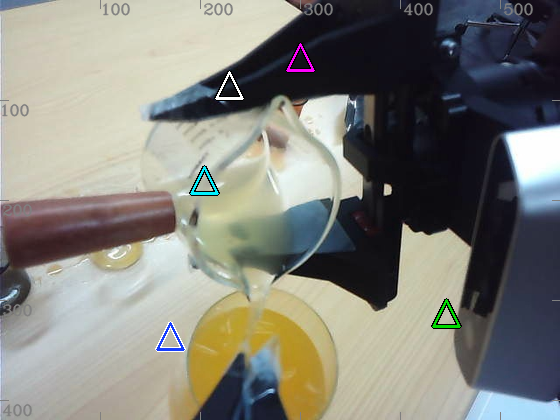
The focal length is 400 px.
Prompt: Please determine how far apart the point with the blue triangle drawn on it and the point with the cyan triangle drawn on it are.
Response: Around 0.277 m.

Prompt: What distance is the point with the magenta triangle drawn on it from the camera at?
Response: Looks like 0.123 m.

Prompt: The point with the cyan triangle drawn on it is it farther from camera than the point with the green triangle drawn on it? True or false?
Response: False.

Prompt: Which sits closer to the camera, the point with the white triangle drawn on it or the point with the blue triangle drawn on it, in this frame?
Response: The point with the white triangle drawn on it is nearer the lens.

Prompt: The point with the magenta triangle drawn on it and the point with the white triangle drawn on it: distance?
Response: Roughly 0.024 m in a straight line.

